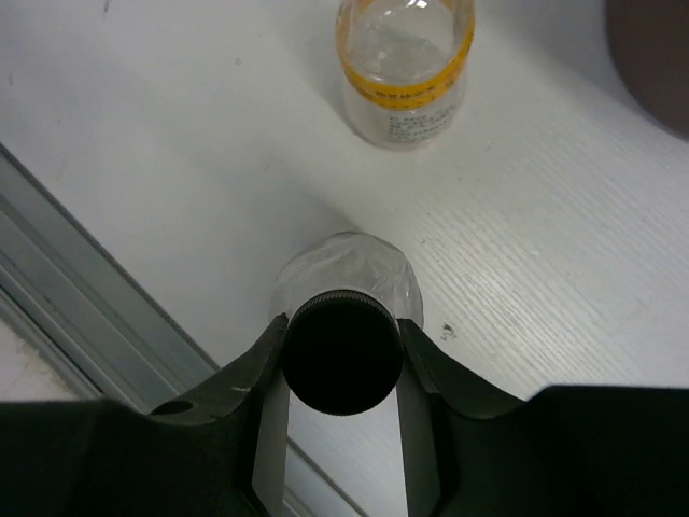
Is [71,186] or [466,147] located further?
[71,186]

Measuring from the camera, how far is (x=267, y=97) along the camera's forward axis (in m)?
0.256

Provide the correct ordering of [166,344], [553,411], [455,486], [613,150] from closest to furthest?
[553,411], [455,486], [613,150], [166,344]

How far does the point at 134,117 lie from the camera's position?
0.874ft

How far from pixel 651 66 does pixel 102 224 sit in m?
0.323

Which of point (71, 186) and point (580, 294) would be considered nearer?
point (580, 294)

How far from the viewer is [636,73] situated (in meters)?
0.217

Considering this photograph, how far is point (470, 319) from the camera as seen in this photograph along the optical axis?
24.4cm

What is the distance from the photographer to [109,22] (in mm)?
267

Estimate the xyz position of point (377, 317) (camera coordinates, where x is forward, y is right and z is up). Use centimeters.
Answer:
(11.3, 0.7, -1.5)

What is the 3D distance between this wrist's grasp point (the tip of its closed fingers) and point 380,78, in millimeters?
98

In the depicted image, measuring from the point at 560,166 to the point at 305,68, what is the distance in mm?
159

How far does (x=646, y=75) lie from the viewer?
0.213 meters

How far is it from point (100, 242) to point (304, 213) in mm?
136

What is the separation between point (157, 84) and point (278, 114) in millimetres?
81

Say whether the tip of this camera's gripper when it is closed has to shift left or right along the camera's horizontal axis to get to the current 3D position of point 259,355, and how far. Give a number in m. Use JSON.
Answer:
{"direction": "left", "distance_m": 0.021}

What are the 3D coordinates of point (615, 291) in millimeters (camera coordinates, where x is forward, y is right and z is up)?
(234, 148, -17)

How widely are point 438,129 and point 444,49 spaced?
6.8 centimetres

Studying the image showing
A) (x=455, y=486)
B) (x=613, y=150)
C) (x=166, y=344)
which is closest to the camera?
(x=455, y=486)

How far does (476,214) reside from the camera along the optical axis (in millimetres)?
243

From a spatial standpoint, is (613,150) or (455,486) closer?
(455,486)

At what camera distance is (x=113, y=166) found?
0.269 metres

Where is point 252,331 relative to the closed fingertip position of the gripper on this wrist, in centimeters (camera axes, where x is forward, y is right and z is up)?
(11.2, -5.8, -2.0)

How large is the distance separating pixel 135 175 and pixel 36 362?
0.140m

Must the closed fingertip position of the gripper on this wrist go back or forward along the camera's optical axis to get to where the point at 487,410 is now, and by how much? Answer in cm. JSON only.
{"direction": "back", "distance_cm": 8.1}

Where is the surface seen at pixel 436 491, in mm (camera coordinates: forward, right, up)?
(72, 15, -39)

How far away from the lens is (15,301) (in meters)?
0.282
